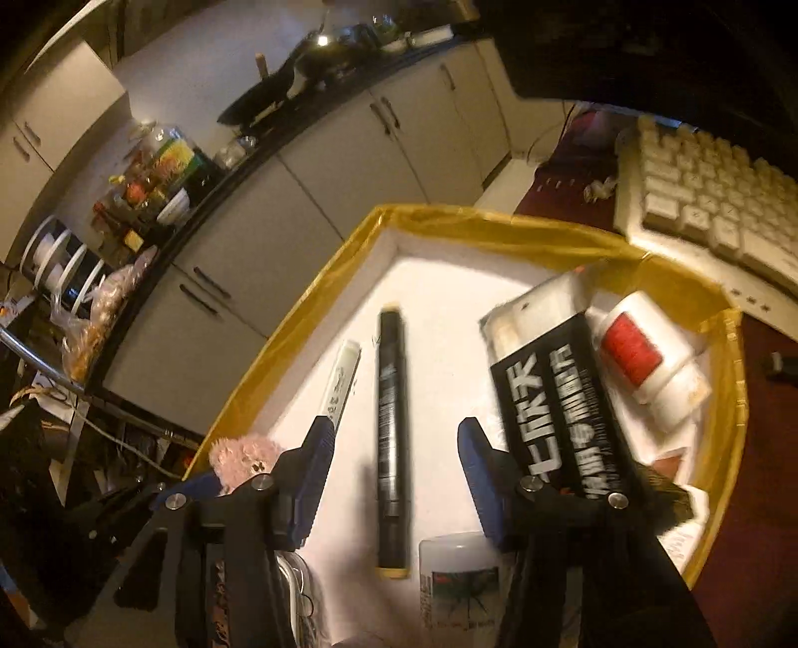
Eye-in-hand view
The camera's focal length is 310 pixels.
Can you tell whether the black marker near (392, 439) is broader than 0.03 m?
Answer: No
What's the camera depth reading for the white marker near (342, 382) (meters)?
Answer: 0.182 m
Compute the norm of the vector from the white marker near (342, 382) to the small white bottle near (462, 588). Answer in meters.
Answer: 0.132 m
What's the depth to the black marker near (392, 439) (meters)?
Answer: 0.140 m
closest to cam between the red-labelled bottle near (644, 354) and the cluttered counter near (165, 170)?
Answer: The red-labelled bottle
